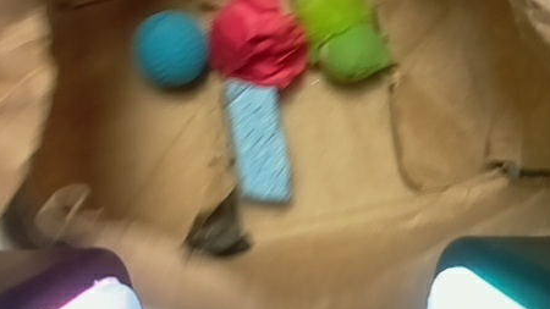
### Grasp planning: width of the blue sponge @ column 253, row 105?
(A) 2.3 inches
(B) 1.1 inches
B

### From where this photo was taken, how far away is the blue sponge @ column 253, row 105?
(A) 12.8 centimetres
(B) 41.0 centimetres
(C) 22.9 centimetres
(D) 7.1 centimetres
C

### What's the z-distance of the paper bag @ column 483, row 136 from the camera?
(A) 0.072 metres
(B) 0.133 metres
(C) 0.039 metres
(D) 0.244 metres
D

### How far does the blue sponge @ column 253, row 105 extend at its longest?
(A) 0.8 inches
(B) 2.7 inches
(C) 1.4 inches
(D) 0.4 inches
B

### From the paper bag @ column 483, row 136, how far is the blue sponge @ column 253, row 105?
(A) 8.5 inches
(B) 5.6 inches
B

